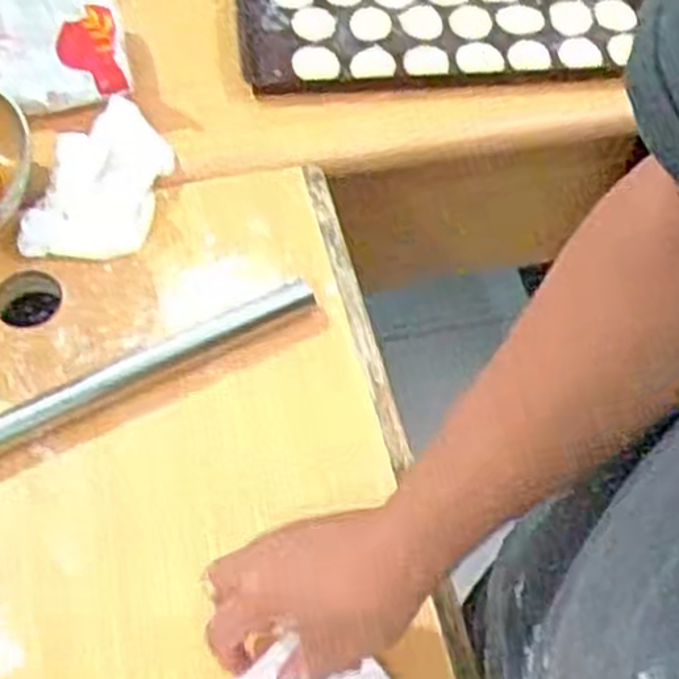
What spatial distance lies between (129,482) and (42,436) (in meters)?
0.066

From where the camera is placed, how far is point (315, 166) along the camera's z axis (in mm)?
825

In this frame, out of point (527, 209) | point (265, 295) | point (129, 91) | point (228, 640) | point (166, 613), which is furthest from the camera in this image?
point (527, 209)

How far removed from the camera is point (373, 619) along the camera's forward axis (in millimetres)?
522

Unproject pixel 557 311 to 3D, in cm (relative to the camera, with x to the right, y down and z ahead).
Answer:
(9.7, -1.3, 46.0)

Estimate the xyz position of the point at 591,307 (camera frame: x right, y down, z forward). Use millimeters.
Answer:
(108, -14, 444)

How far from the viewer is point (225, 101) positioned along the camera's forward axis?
32.51 inches

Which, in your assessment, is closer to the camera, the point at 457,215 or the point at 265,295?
the point at 265,295

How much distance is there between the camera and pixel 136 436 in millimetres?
694

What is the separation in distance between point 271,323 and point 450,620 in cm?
23.6

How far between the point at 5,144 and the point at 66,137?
0.048 m

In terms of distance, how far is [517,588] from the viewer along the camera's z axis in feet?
1.835

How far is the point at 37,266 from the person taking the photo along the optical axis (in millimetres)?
750

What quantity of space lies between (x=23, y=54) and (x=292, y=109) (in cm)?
22.2

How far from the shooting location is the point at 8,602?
0.622 m

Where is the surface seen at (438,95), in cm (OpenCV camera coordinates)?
(8.3, -20.5, 85.8)

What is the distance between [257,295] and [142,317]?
0.084 m

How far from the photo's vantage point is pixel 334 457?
70.5 centimetres

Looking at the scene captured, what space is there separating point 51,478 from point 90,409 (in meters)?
0.053

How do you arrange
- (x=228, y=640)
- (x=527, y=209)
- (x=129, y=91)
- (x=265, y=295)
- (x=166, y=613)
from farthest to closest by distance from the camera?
(x=527, y=209), (x=129, y=91), (x=265, y=295), (x=166, y=613), (x=228, y=640)

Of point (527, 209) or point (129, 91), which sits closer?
point (129, 91)

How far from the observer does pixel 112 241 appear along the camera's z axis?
764 mm
